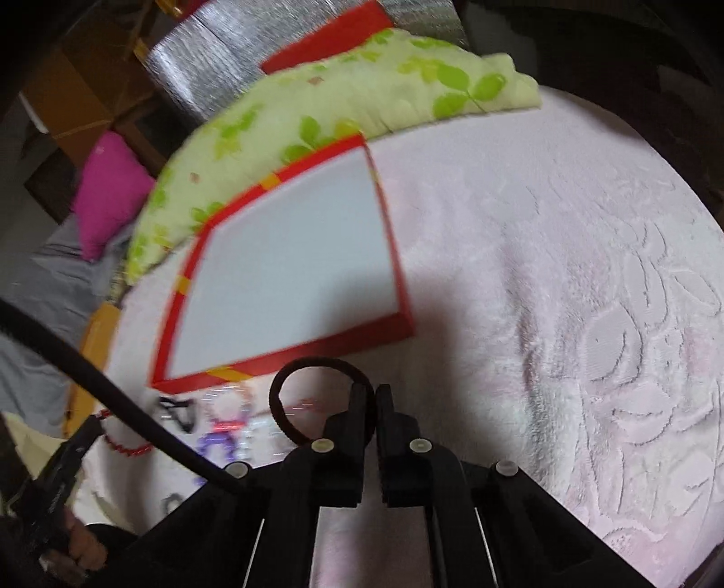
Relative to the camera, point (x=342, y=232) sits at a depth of 0.232 m.
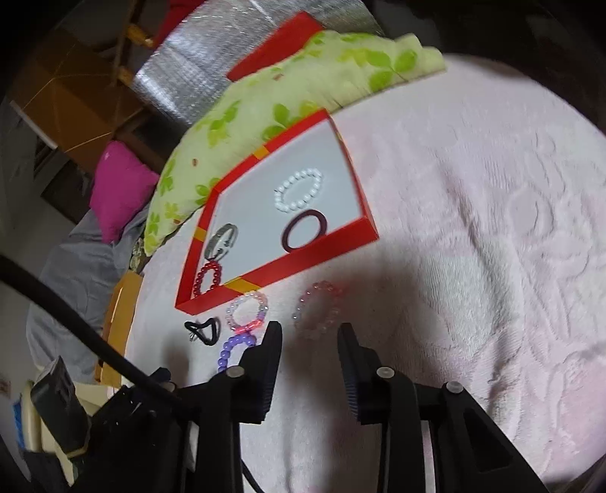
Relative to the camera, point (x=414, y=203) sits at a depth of 0.179 m.
